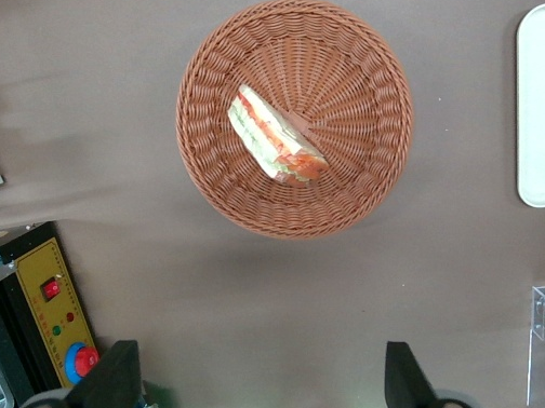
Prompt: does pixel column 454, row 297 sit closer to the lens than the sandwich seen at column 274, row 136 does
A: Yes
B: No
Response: B

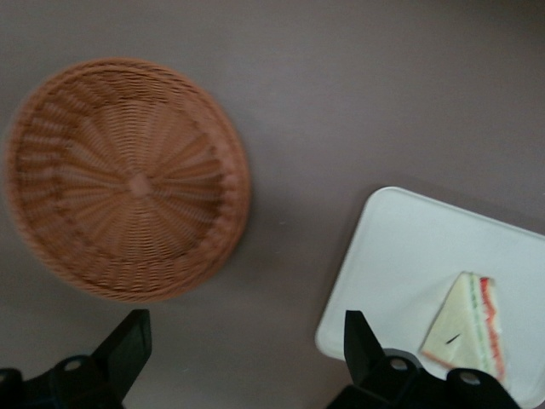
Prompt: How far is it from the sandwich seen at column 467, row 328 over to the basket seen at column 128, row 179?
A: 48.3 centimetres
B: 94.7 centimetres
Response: A

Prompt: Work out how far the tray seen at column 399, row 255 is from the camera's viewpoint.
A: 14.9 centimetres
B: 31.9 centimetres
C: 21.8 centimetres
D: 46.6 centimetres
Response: D

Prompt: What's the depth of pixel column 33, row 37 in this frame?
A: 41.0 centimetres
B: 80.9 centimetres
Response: A

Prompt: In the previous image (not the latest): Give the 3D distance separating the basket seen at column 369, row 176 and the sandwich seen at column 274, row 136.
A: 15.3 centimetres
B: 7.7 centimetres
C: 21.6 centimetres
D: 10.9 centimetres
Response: A

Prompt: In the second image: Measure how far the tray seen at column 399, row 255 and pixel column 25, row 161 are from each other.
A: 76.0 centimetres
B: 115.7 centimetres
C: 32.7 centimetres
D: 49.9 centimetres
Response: D

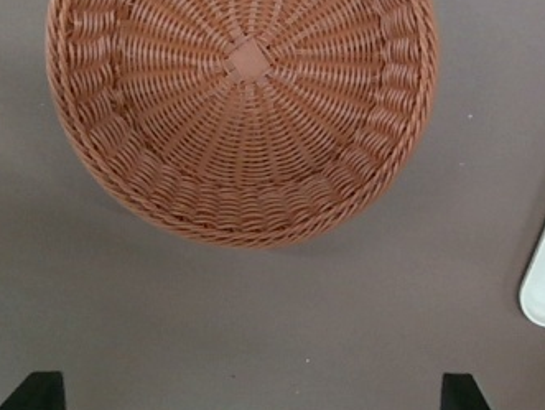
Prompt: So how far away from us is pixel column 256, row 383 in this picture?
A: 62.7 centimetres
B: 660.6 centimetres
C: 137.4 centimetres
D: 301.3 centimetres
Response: A

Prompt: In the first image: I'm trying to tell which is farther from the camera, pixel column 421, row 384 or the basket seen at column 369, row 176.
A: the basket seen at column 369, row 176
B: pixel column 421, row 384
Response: A

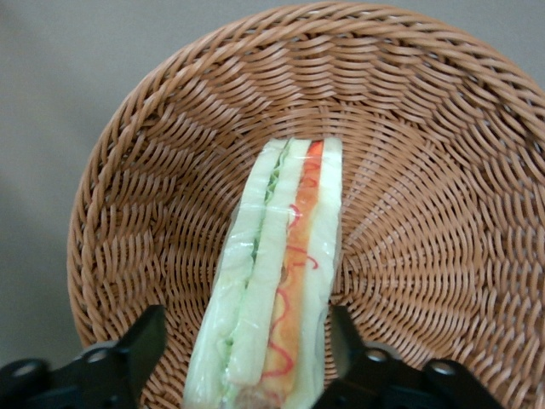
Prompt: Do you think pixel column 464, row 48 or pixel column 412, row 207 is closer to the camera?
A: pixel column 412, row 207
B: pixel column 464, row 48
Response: B

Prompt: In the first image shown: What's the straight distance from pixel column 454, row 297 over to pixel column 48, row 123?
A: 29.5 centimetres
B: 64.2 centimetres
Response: B

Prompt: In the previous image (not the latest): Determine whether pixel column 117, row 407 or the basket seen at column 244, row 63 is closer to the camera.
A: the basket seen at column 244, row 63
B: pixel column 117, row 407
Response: A

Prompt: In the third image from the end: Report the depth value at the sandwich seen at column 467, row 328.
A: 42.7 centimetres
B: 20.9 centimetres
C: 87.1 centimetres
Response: A

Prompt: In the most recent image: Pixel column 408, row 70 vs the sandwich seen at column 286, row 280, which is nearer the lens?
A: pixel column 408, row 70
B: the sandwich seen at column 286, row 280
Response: B

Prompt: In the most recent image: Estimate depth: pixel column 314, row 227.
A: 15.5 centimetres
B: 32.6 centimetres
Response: A

